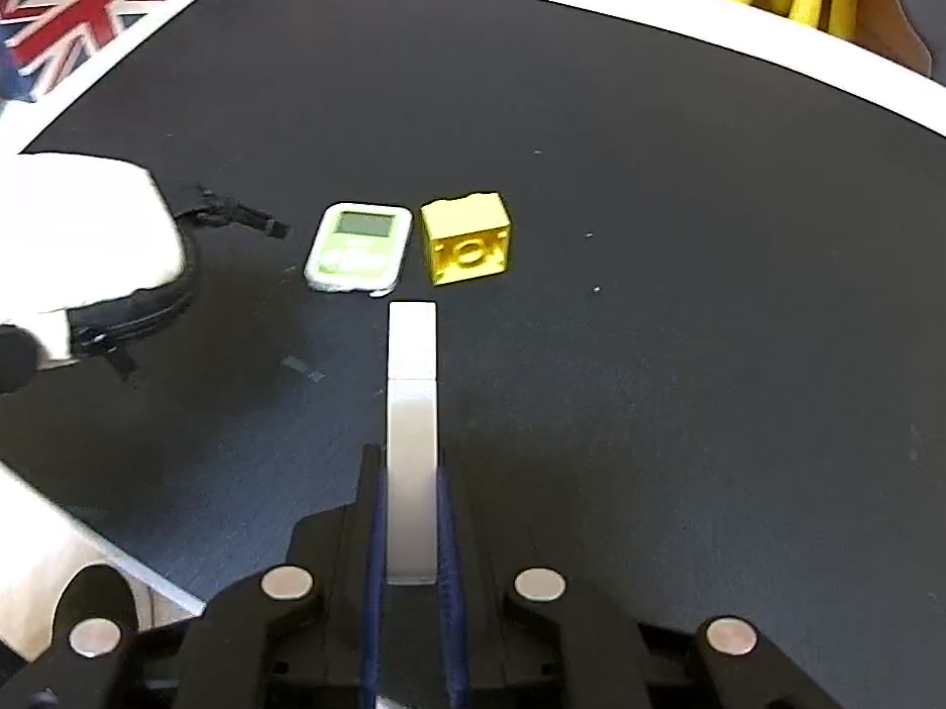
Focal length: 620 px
Is the green timer at (355, 252) wider than a width of 100 mm?
[A] Yes [B] No
-> [B]
For the yellow block at (467, 234) to reach the location of the green timer at (355, 252), what distances along the camera's left/right, up/down and forward/back are needed?
[A] right by 48 mm, down by 6 mm, forward by 21 mm [B] left by 48 mm, down by 6 mm, forward by 21 mm
-> [B]
In terms of width, is the yellow block at (467, 234) smaller than 50 mm?
[A] Yes [B] No
-> [A]
